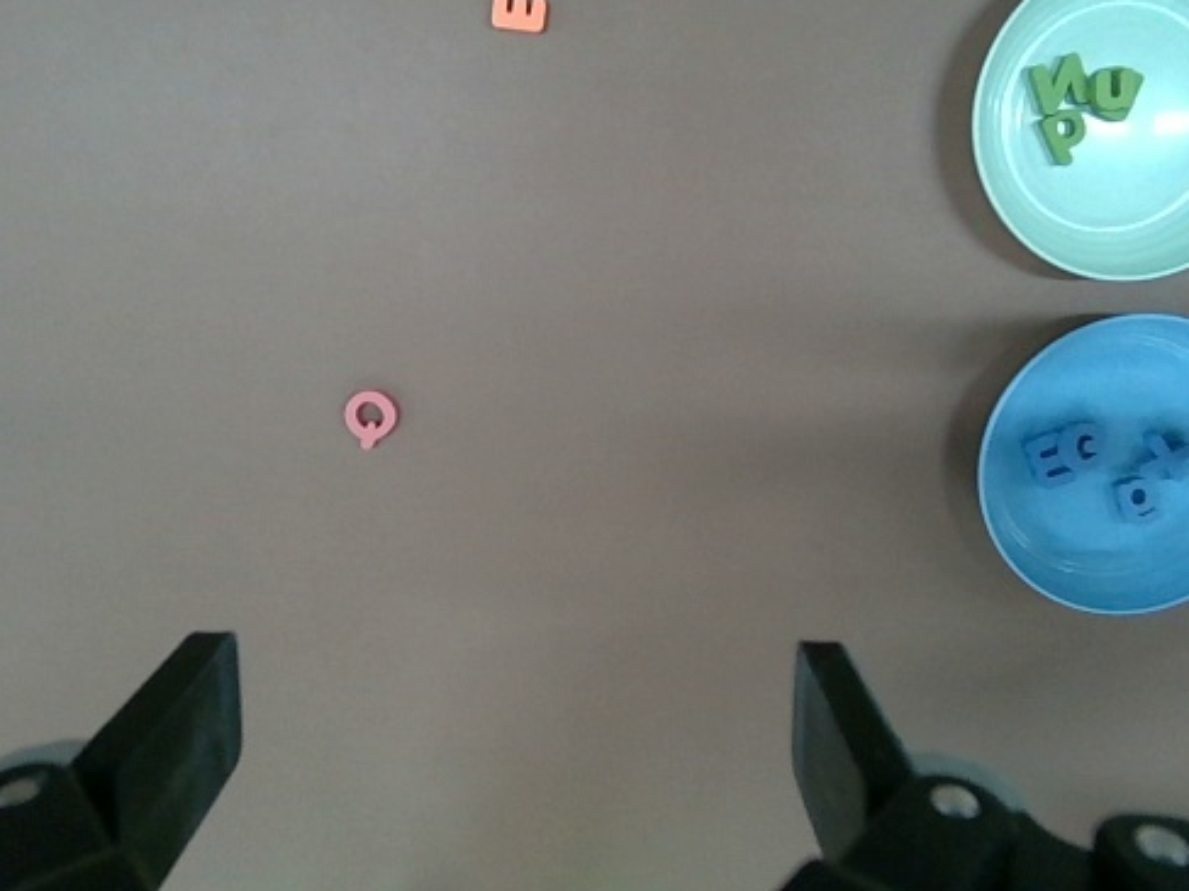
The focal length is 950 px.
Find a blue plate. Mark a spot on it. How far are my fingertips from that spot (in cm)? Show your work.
Where the fingertips would meet: pixel (518, 686), depth ≈ 16.4 cm
Blue plate: pixel (1102, 514), depth ≈ 61.8 cm
Ahead = object depth - fingertip depth = 61.8 - 16.4 = 45.4 cm
Right of the fingertips ≈ 35.6 cm
Down from the fingertips ≈ 6.0 cm
Distance = √(ahead² + right² + down²) = √(45.4² + 35.6² + 6.0²) = 58.0 cm
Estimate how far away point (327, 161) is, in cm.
59.4
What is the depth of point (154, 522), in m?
0.630
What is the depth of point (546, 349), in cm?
61.1
